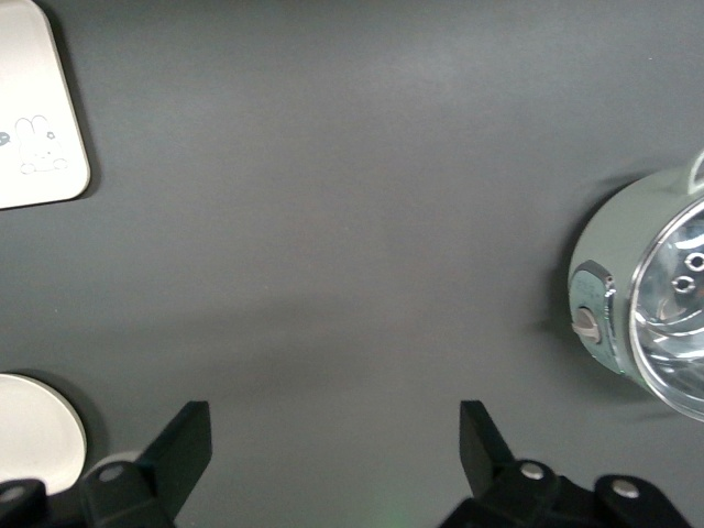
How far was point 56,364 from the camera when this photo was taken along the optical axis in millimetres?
570

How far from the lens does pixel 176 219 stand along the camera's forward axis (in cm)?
51.9

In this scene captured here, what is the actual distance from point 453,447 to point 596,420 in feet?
0.633

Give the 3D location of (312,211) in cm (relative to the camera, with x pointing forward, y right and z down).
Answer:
(51.1, -5.0, -6.5)

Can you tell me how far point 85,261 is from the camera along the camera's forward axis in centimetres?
53.5

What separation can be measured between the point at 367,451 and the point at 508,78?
1.650ft

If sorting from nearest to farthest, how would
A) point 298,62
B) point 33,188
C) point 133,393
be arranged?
point 298,62 → point 33,188 → point 133,393

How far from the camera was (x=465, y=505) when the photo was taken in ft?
0.283

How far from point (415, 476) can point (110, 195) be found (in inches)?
21.49

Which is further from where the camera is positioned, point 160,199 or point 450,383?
point 450,383

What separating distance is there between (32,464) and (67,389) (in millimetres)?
129

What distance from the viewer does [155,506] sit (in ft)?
0.290

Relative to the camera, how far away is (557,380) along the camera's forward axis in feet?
1.812

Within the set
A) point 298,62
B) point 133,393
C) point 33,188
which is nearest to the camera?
point 298,62

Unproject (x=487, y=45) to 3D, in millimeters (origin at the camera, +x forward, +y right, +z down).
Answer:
(463, 146, -241)

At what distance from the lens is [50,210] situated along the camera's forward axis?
0.521 meters

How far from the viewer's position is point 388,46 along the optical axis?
467 mm

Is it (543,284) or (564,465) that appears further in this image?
(564,465)

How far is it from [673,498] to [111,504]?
750mm

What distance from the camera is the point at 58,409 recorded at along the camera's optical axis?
1.874 feet

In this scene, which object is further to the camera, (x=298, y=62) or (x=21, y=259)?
(x=21, y=259)

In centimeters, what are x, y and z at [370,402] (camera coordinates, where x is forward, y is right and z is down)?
(56.8, 2.0, 18.2)

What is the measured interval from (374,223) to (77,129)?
1.205ft
